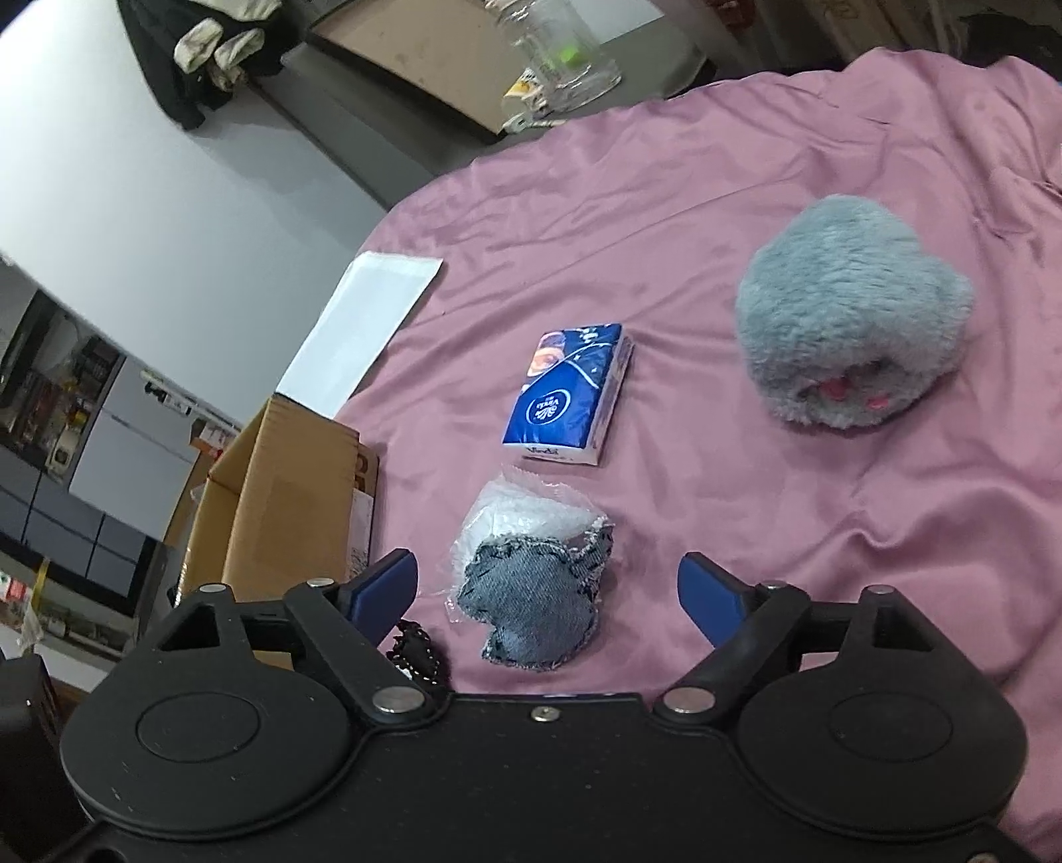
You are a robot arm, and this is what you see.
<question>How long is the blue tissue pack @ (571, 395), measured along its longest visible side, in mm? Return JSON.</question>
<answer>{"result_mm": 73}</answer>
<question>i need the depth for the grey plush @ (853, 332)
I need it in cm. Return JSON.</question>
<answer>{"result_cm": 13.3}</answer>
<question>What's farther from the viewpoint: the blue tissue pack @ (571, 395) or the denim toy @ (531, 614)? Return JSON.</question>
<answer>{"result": "blue tissue pack"}</answer>
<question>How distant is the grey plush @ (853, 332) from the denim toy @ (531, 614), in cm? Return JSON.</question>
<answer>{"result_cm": 14.9}</answer>
